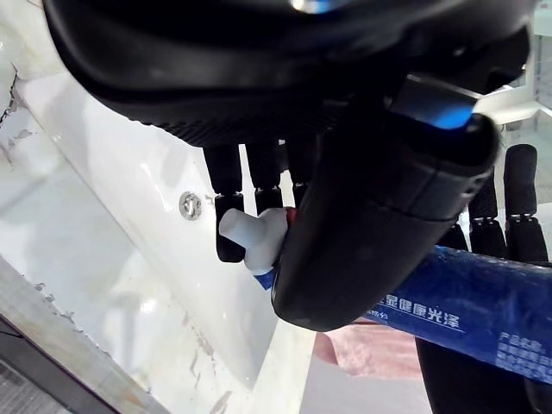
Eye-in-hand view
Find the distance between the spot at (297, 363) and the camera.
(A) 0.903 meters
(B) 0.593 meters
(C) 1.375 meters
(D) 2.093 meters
(B)
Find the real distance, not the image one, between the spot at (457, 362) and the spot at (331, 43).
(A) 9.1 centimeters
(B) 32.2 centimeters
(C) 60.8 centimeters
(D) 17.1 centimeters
(D)
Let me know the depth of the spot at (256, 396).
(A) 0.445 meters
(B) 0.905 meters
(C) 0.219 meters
(A)
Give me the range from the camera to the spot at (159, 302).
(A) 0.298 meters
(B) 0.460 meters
(A)
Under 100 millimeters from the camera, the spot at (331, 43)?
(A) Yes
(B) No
(A)
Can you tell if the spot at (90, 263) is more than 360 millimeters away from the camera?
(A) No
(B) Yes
(A)
